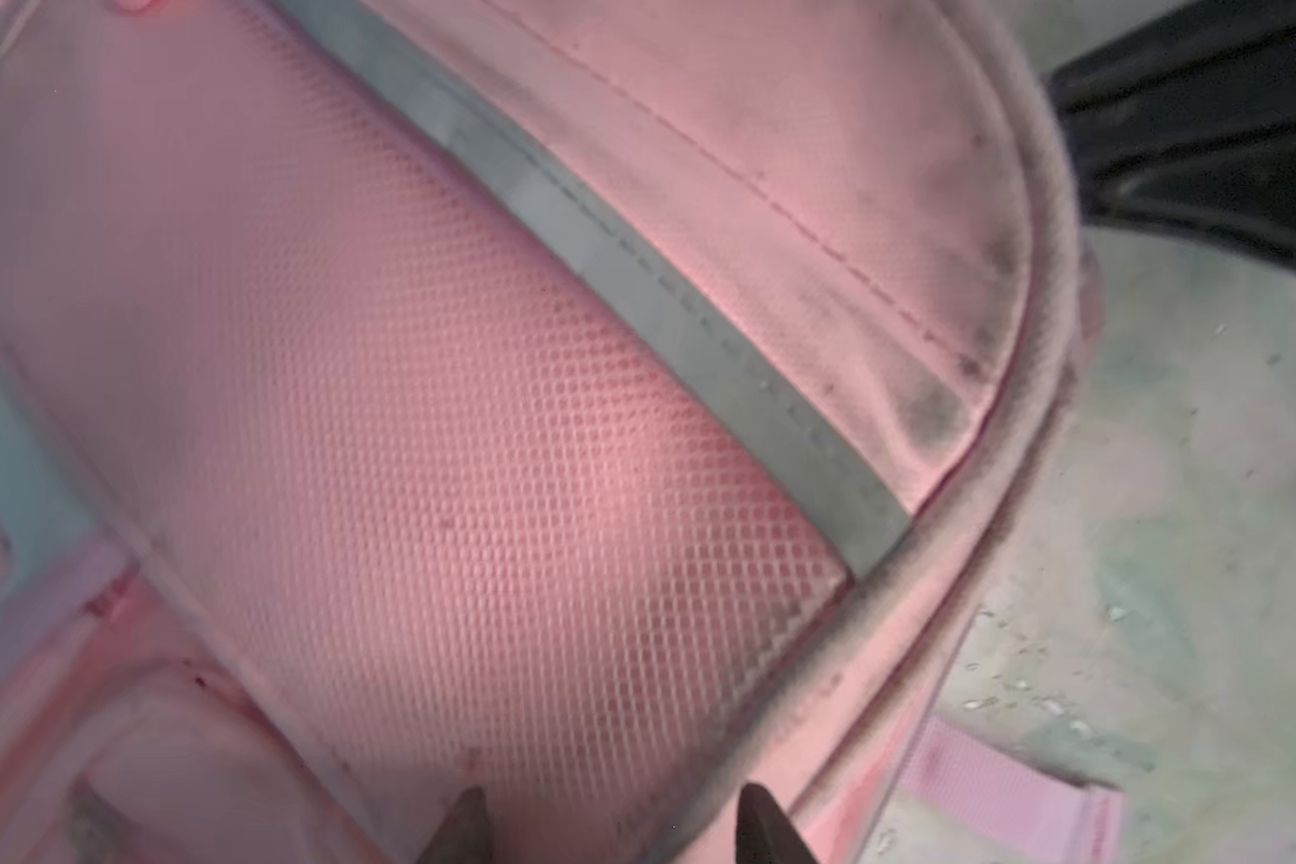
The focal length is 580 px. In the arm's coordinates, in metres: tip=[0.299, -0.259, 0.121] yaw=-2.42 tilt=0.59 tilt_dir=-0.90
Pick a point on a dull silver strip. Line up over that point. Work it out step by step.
Dull silver strip: at (699, 346)
Where the gripper would land: (605, 816)
Error right in the picture ≈ 0.015 m
Error up in the picture ≈ 0.067 m
Picture right, in the arm's axes = (cos(yaw), sin(yaw)) = (cos(-2.42), sin(-2.42)) = (-0.751, -0.661)
Picture up, in the arm's axes = (-sin(yaw), cos(yaw)) = (0.661, -0.751)
Move = error right × picture right + error up × picture up = 0.015 × (-0.751, -0.661) + 0.067 × (0.661, -0.751) = (0.033, -0.060) m
Target = tip + move = (0.299, -0.259) + (0.033, -0.060) = (0.332, -0.319) m
Distance to move = √(0.033² + (-0.060)²) = 0.068 m
Lined up before the move (within 0.02 m)? 0.068 ≥ 0.02, so no
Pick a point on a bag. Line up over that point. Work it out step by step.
Bag: at (508, 262)
Where the gripper would land: (605, 816)
Error right in the picture ≈ -0.016 m
Error up in the picture ≈ 0.085 m
Picture right, in the arm's axes = (cos(yaw), sin(yaw)) = (cos(-2.42), sin(-2.42)) = (-0.751, -0.661)
Picture up, in the arm's axes = (-sin(yaw), cos(yaw)) = (0.661, -0.751)
Move = error right × picture right + error up × picture up = -0.016 × (-0.751, -0.661) + 0.085 × (0.661, -0.751) = (0.068, -0.053) m
Target = tip + move = (0.299, -0.259) + (0.068, -0.053) = (0.367, -0.312) m
Distance to move = √(0.068² + (-0.053)²) = 0.086 m
Lined up before the move (within 0.02 m)? 0.086 ≥ 0.02, so no
